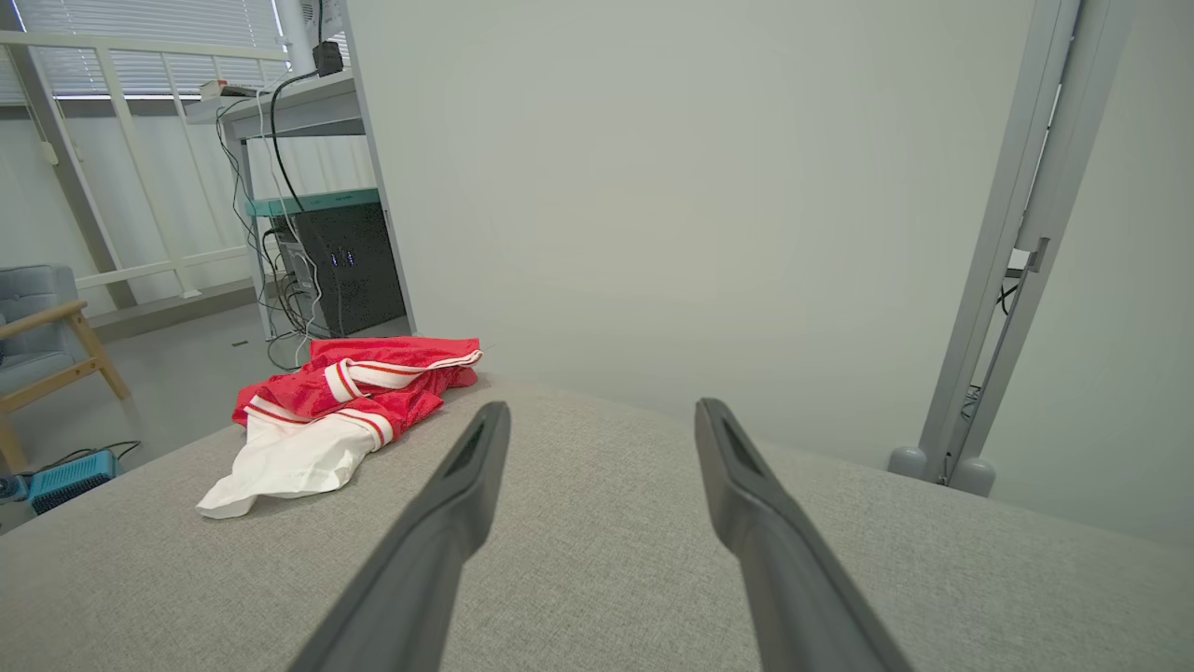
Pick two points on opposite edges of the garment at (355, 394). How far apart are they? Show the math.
Actual span ~ 24.1 cm
Opposite edges: (203, 497), (438, 339)
Apparent span = sqrt((438 - 203)**2 + (497 - 339)**2) = 283 px
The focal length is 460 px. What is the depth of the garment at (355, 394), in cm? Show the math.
Distance = focal length * actual span / apparent span = 460 * 24.1 / 283 = 39.2 cm
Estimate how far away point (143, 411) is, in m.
1.358
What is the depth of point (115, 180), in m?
1.925
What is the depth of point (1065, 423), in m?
0.478
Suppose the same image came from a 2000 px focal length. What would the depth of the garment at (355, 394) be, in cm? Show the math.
Distance = focal length * actual span / apparent span = 2000 * 24.1 / 283 = 170.3 cm
